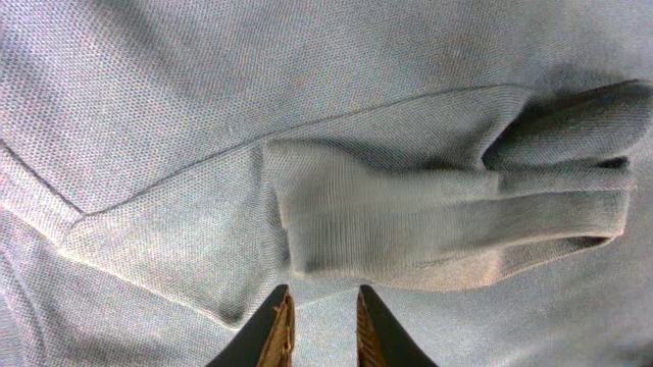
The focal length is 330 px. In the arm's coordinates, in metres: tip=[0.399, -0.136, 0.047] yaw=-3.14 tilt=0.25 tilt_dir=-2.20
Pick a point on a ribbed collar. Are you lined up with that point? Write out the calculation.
Ribbed collar: pixel (429, 218)
Going straight down, the gripper lands at: (310, 248)
Error right in the image ≈ 0.049 m
Error up in the image ≈ 0.010 m
Image right, in the arm's axes = (cos(yaw), sin(yaw)) = (cos(-3.14), sin(-3.14)) = (-1.000, -0.002)
Image up, in the arm's axes = (-sin(yaw), cos(yaw)) = (0.002, -1.000)
Move = error right · image right + error up · image up = 0.049 · (-1.000, -0.002) + 0.010 · (0.002, -1.000) = (-0.049, -0.010) m
New position = tip + move = (0.399, -0.136) + (-0.049, -0.010) = (0.350, -0.146) m
Length of the move = √((-0.049)² + (-0.010)²) = 0.050 m
Lined up (within 0.02 m)? 0.050 ≥ 0.02, so no
